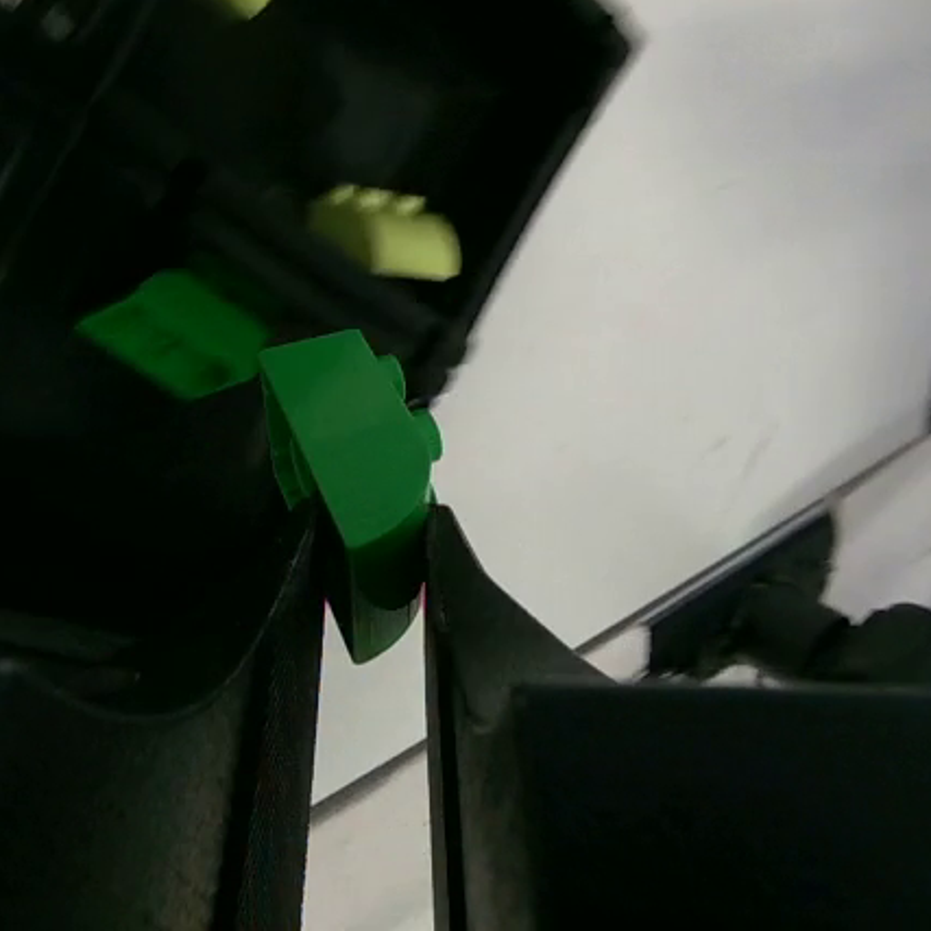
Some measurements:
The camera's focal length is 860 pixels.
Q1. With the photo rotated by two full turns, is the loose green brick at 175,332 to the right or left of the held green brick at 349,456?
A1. Left.

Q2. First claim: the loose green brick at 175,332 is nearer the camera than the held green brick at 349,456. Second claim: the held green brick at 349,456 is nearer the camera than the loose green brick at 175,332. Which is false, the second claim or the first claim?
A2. The first claim.

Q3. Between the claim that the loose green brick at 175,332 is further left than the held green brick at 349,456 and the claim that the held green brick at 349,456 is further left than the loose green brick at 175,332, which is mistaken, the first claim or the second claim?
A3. The second claim.

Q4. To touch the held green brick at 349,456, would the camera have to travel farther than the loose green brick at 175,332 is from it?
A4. No.

